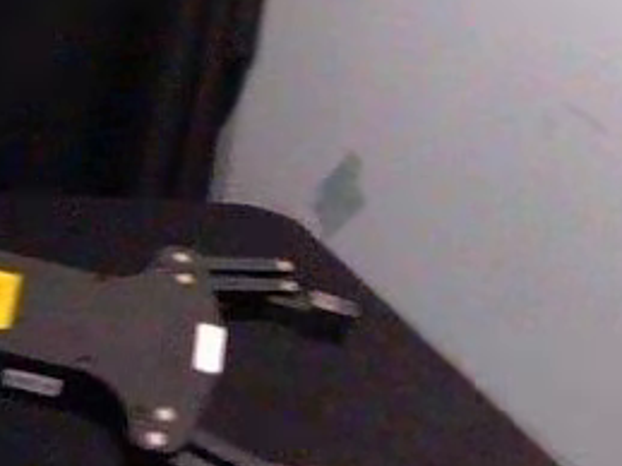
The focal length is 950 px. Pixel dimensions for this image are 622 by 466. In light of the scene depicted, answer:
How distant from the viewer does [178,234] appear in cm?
75.8

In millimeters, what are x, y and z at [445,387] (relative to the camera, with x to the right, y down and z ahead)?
(83, 99, 614)

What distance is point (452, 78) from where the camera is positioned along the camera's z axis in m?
0.669

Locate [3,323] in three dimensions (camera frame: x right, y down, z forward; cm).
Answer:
(-9.9, 2.9, 29.3)

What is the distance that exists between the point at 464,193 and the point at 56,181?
455mm

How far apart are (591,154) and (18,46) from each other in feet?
1.777

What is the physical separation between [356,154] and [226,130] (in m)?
0.241

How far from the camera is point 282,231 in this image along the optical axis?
2.636 feet

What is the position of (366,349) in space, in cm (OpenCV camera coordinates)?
(3.5, 7.8, 64.2)

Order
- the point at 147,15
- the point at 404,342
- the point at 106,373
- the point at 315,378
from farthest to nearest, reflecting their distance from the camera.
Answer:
the point at 147,15 > the point at 404,342 > the point at 315,378 > the point at 106,373

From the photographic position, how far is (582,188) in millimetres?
569

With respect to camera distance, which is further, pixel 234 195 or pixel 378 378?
pixel 234 195

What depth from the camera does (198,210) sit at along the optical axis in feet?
2.647

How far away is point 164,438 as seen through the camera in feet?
0.931

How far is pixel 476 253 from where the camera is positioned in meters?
0.645

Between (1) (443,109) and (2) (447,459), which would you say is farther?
(1) (443,109)

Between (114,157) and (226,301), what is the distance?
643 millimetres

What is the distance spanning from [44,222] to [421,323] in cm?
29.6

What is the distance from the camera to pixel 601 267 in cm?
55.5

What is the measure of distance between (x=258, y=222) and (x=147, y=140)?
187 millimetres

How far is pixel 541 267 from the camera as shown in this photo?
0.594 m

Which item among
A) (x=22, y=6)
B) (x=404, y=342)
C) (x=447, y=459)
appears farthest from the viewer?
(x=22, y=6)

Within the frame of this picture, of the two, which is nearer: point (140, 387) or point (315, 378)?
point (140, 387)
